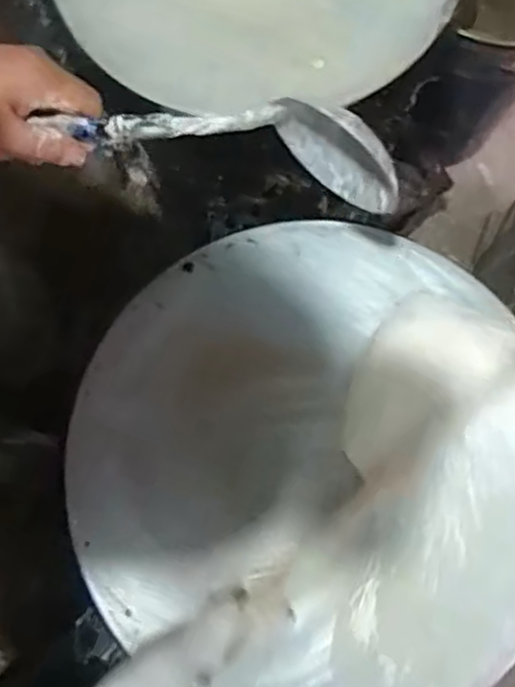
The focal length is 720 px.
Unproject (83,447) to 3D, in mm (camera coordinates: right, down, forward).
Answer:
(-140, 83, 582)

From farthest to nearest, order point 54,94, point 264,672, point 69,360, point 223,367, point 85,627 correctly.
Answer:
1. point 69,360
2. point 85,627
3. point 223,367
4. point 264,672
5. point 54,94

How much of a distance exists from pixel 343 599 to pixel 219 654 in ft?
0.370

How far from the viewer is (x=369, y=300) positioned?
59.2 centimetres

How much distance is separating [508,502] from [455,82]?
88.1cm

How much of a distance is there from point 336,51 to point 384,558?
16.38 inches

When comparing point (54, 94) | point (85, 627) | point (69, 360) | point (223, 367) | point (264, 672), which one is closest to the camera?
point (54, 94)

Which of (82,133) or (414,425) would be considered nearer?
(82,133)

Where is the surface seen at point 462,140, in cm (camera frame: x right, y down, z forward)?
(37.6, -37.3, 130.4)

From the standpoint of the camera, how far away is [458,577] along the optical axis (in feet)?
1.848

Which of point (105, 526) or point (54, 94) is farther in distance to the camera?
point (105, 526)

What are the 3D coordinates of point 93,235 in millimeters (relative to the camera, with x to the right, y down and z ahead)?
(-308, -203, 1320)

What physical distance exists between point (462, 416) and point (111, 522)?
11.23 inches

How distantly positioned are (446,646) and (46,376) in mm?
902

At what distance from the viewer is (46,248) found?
1.317 metres

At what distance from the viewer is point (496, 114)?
51.03 inches

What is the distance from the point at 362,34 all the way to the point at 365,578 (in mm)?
446

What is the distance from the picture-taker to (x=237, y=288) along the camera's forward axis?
60.3 centimetres

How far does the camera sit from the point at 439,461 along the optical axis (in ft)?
1.880

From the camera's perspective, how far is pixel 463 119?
1.271 metres

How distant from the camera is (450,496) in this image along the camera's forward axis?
571mm

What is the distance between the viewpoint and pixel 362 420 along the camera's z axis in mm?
578
